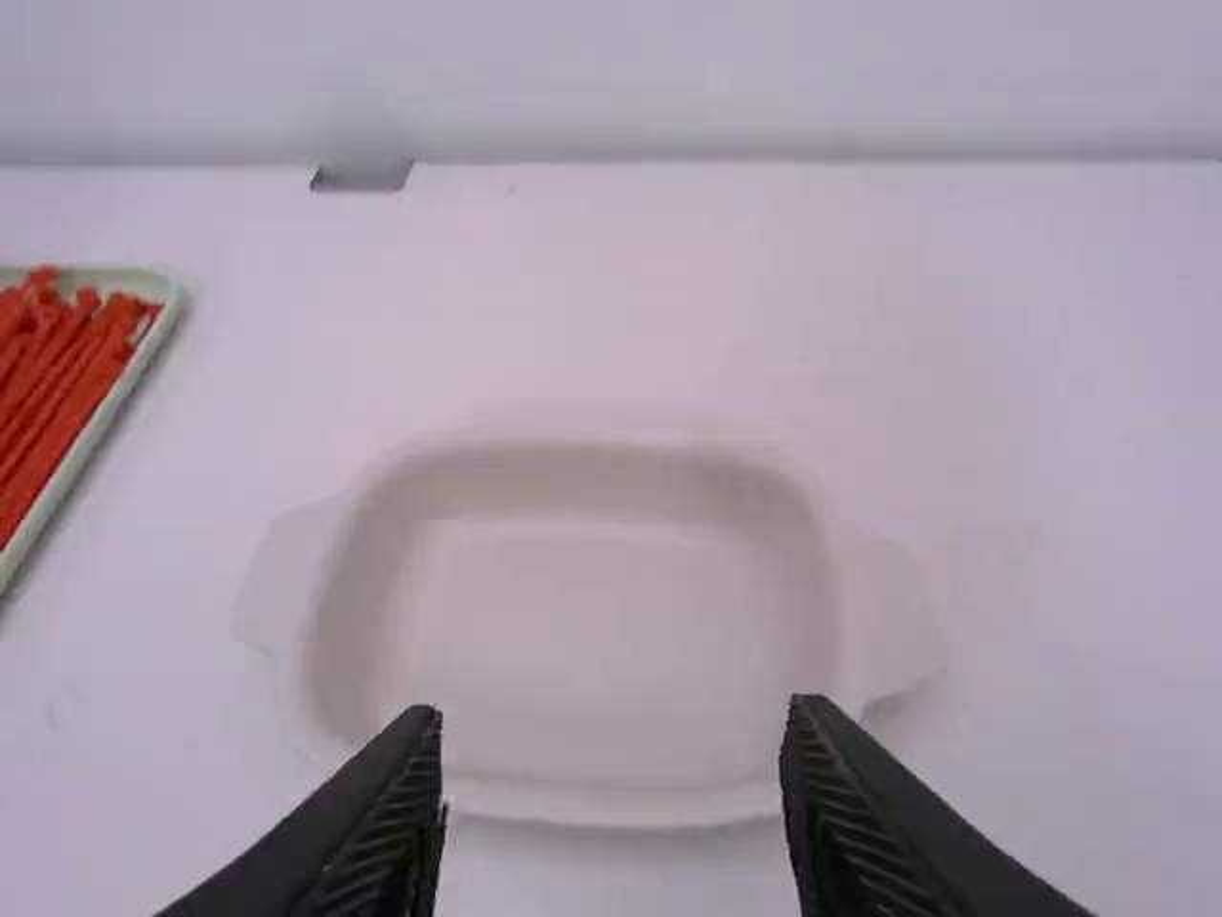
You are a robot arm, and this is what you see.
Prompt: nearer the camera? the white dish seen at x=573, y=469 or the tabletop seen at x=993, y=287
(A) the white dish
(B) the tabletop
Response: (A) the white dish

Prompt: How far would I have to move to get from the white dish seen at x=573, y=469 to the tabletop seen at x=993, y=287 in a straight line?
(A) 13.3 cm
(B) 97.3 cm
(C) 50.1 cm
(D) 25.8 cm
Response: (D) 25.8 cm

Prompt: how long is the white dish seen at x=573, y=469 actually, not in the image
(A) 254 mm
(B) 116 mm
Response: (A) 254 mm

